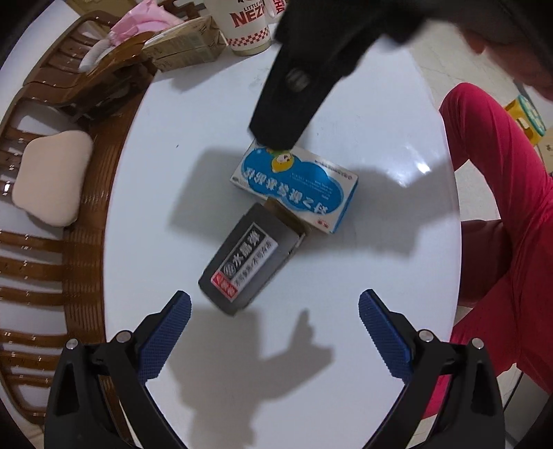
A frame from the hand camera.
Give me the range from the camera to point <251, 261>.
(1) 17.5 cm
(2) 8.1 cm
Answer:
1
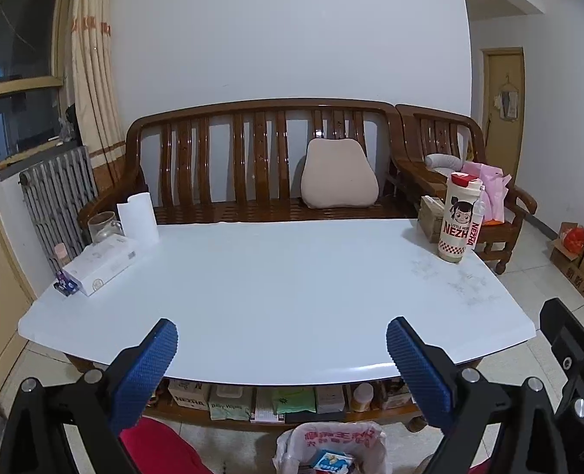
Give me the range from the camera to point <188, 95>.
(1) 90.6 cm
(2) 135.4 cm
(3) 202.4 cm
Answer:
2
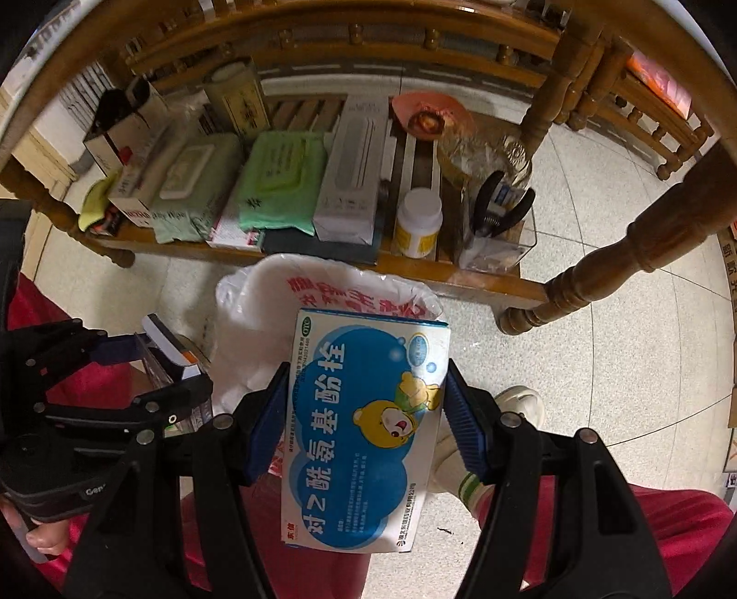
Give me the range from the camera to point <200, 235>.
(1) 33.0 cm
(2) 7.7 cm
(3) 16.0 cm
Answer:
1
